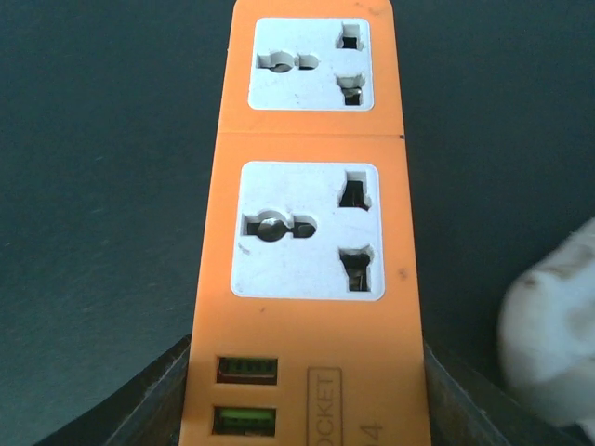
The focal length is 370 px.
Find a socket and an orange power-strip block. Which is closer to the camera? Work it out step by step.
Socket: at (310, 62), depth: about 10.0 cm
Orange power-strip block: at (304, 361), depth: about 7.2 cm
Depths: 7.2 < 10.0
Closer: orange power-strip block
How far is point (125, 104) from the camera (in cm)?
15.2
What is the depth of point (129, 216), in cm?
13.1
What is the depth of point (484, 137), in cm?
11.7
